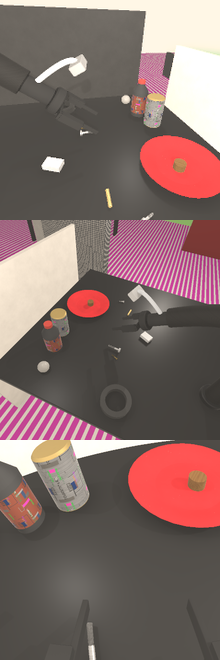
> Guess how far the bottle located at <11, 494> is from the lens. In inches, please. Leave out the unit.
10.7
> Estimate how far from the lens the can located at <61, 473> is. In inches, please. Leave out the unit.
10.9
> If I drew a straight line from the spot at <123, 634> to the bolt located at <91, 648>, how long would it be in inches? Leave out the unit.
1.8
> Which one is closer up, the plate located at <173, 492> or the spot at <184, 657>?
spot at <184, 657>
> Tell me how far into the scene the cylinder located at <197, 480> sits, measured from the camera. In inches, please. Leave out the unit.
11.9
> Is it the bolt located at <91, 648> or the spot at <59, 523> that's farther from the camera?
spot at <59, 523>
